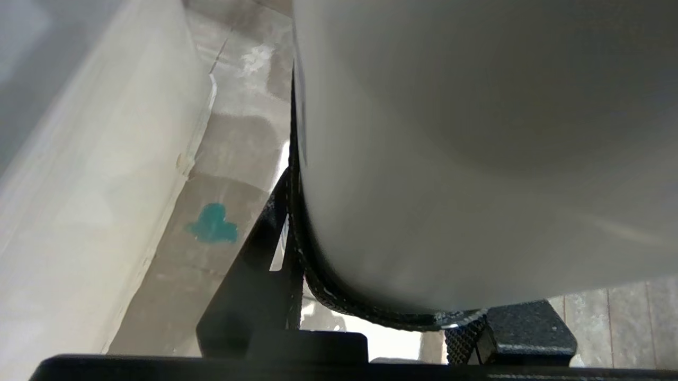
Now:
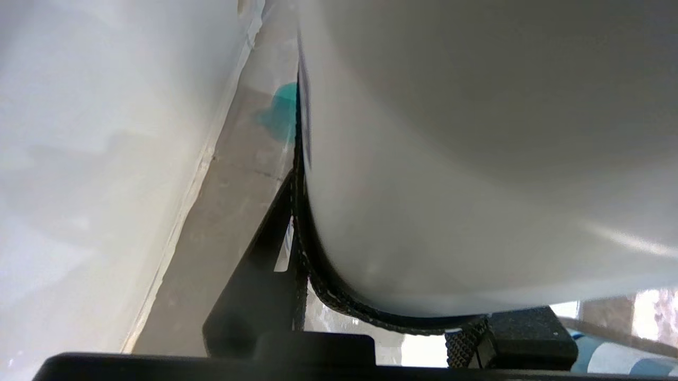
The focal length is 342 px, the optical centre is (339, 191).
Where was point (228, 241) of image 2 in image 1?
[175, 324]
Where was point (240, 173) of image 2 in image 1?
[188, 275]
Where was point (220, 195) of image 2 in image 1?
[173, 291]
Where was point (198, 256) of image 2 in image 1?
[153, 335]
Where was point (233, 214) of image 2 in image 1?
[181, 304]
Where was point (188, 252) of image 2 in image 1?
[145, 332]
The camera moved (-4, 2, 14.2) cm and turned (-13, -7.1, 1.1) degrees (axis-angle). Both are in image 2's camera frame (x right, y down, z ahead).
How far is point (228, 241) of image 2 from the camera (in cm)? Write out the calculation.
Same point in image 1: (175, 324)
Lens distortion: small
Without the rotation = (175, 324) rotated by (13, 7.1, -1.1) degrees = (234, 239)
Shift in x = 234 − 228 = 6 px, too small to triangulate
Depth by eye ≈ 23.6 cm
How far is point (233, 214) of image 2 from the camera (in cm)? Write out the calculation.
Same point in image 1: (181, 304)
Lens distortion: small
Without the rotation = (181, 304) rotated by (13, 7.1, -1.1) degrees = (237, 222)
Shift in y = 222 − 214 = 8 px, too small to triangulate
Depth by eye ≈ 23.9 cm
